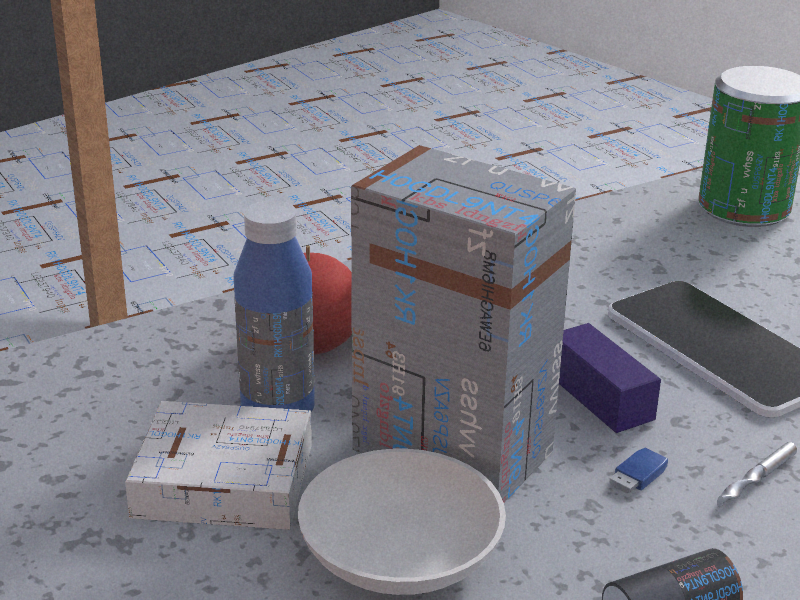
Find the distance between the phone at 716,345 and the camera. -> It's roughly 86.2 cm from the lens.
Measure how far the spot at pixel 752,210 and the box at 459,311 are from each other. -> approx 42.9 cm
50 cm: is the spot at pixel 752,210 farther than that from the camera? (yes/no) -> Yes.
How far is the phone at 716,345 away from the spot at pixel 450,302? -> 26.1 cm or so.
Report the depth difference of the spot at pixel 97,211 with respect to the bowl at 401,520. -> It's 170.3 cm farther away.
camera to the spot at pixel 450,302 distance pls -> 67.8 cm or so.
